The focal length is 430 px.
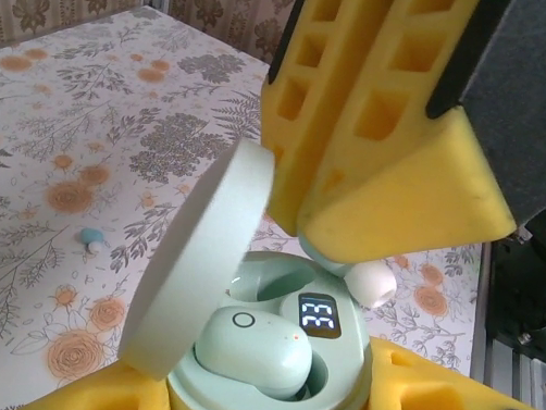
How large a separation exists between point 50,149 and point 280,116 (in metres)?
0.443

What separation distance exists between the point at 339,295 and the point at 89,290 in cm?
32.1

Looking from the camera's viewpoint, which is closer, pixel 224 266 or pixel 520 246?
pixel 224 266

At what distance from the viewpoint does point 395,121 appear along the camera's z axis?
0.270 ft

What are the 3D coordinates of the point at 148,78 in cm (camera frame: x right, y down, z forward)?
(-18.7, -18.8, 62.9)

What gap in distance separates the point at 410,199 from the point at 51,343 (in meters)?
0.329

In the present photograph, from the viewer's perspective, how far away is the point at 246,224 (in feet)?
0.221

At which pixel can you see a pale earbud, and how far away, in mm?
[370, 281], 94 mm

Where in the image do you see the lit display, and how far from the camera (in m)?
(314, 314), 0.087 m

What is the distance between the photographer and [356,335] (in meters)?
0.083

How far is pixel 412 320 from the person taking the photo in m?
0.443

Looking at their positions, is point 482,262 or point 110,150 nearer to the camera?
point 110,150

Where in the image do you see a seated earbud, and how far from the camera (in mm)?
(251, 347), 70 mm

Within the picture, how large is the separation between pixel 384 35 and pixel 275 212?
0.142ft

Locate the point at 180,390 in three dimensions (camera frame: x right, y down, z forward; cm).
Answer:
(-1.6, 3.1, 7.0)

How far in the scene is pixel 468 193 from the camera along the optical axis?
0.074 m

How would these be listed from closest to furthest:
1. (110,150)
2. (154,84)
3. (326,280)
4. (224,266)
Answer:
(224,266) → (326,280) → (110,150) → (154,84)

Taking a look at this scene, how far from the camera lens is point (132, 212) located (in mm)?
436

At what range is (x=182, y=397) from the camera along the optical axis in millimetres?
69

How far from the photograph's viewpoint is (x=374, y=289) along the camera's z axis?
0.093 m
